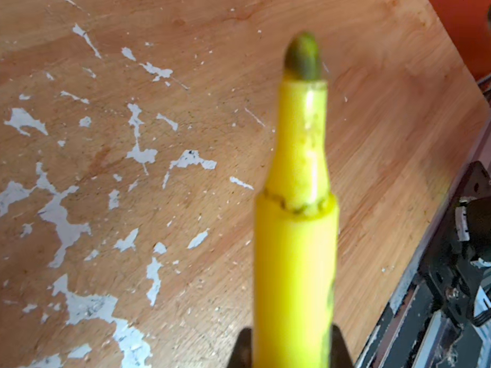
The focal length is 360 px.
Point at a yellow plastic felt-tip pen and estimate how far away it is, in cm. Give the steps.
Pixel: (295, 204)
Endpoints: (254, 252), (335, 255)
Size in pixels = sqrt((335 - 254)^2 + (255 - 252)^2) = 81 px
Real size: about 1.5 cm
Distance = focal length * real size / size in pixels = 360 * 1.5 / 81 = 6.7 cm
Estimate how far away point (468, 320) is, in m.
0.344
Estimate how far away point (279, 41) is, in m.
0.313
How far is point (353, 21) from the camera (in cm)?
39.3
